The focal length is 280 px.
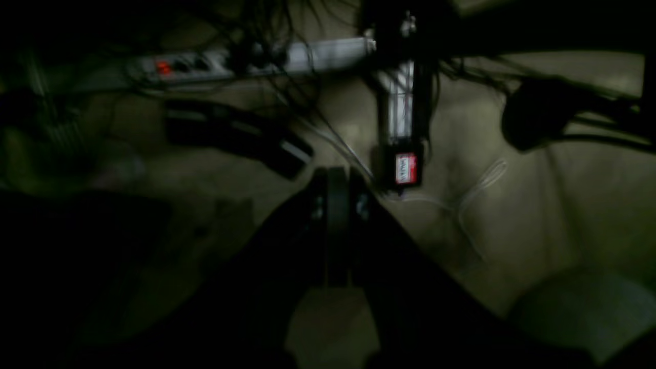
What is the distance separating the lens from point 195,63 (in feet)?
1.963

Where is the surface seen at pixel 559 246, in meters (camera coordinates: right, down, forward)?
(0.839, 0.219, 1.025)

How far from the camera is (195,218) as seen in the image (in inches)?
30.06

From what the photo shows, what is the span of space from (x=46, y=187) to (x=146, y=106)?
1.052 ft

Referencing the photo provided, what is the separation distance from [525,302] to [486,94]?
828mm

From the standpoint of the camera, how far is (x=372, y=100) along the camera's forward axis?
0.709m

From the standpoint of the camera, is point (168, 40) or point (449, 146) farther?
point (449, 146)

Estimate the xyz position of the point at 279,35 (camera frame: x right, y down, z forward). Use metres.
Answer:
(-0.122, -0.340, 0.622)

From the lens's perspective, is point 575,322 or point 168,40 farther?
point 575,322

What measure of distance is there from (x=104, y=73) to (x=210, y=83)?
8.56 inches

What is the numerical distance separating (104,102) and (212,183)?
0.293 meters

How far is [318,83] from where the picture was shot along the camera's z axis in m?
0.680

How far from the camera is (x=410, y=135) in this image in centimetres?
70.2

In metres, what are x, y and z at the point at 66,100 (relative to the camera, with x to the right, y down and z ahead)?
(-0.596, -0.194, 0.612)

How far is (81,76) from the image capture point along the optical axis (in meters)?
0.597

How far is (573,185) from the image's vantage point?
930 mm

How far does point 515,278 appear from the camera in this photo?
1066 millimetres

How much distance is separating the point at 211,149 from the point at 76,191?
354 mm

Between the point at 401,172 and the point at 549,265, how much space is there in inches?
31.50

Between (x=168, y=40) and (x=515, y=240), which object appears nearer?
(x=168, y=40)

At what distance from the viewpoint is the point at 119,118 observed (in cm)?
64.3
